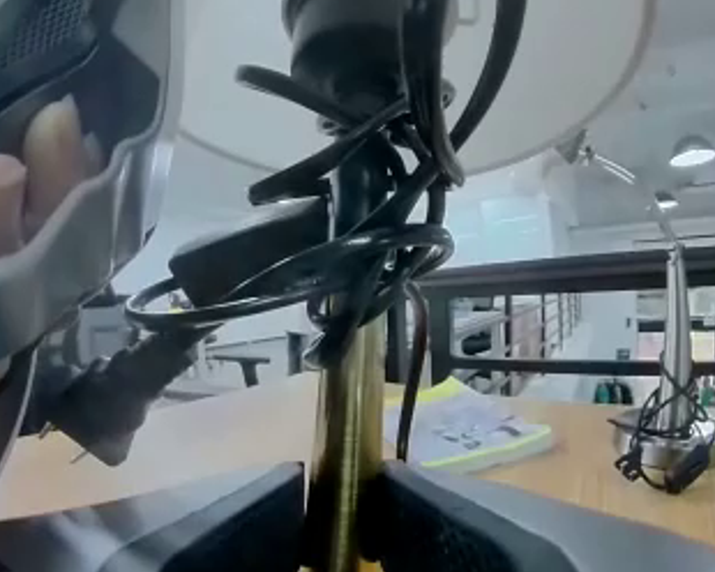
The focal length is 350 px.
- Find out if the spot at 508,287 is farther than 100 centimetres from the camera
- no
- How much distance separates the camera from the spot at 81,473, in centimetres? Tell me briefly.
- The distance from the camera to the spot at 81,473 is 34.1 centimetres.
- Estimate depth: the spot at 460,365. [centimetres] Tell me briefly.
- The z-distance from the camera to the spot at 460,365 is 88.4 centimetres.
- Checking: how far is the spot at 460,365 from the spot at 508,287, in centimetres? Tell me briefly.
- A string stretched from the spot at 460,365 to the spot at 508,287 would measure 24.3 centimetres.
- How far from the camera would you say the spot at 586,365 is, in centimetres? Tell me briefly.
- The distance from the camera to the spot at 586,365 is 69.9 centimetres.
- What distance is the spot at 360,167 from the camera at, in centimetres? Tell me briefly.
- The distance from the camera to the spot at 360,167 is 10.4 centimetres.
